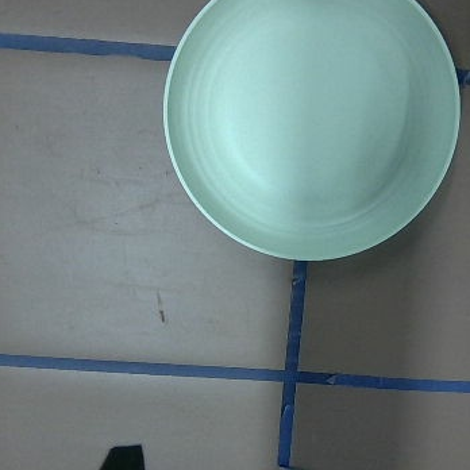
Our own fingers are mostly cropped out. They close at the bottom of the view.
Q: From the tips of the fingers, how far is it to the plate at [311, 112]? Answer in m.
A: About 0.317 meters.
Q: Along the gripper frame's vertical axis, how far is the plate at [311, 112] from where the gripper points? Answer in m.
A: Up: 0.112 meters.
